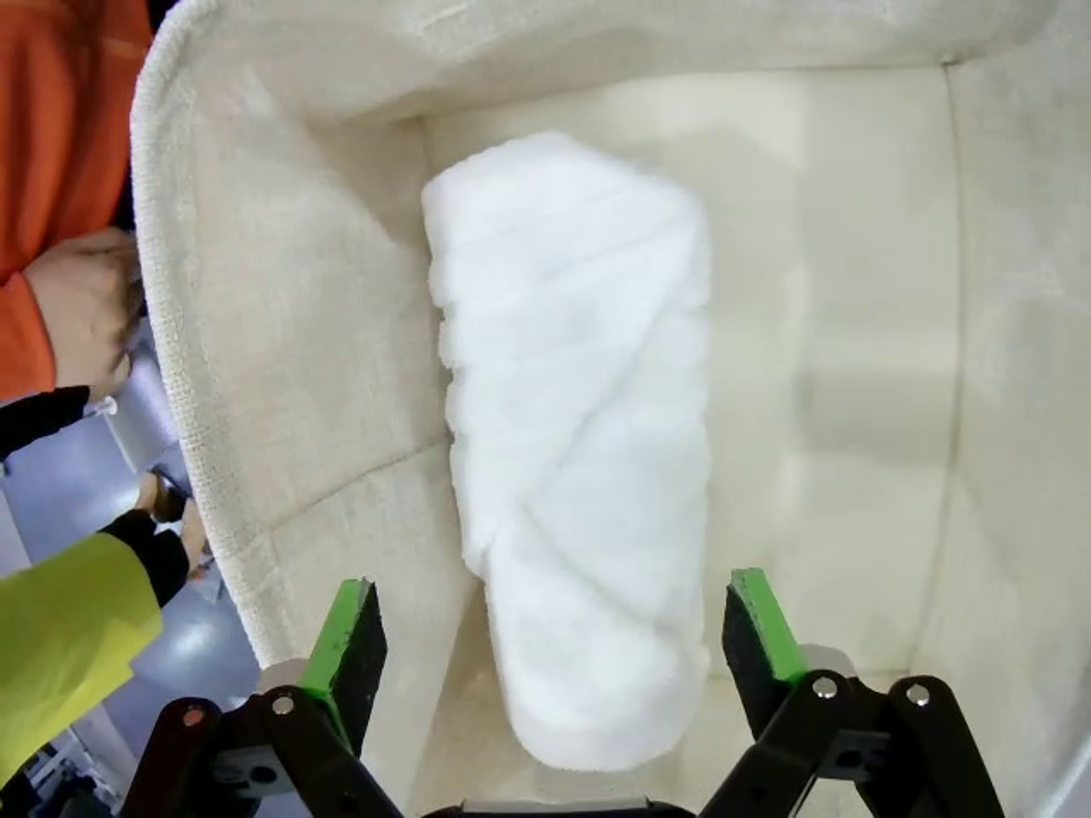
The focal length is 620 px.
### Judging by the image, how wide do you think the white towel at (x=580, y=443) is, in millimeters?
81 millimeters

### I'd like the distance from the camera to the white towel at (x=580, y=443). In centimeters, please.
17.5 centimeters

